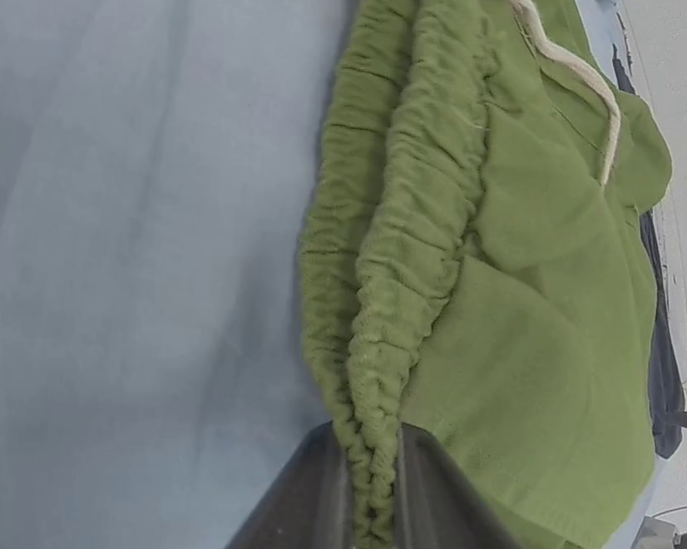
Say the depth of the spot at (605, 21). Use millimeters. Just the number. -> 696
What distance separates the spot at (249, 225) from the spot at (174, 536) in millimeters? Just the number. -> 64
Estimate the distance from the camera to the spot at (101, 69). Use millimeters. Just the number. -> 67
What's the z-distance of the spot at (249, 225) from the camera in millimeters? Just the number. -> 91
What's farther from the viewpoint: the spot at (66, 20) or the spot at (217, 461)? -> spot at (217, 461)
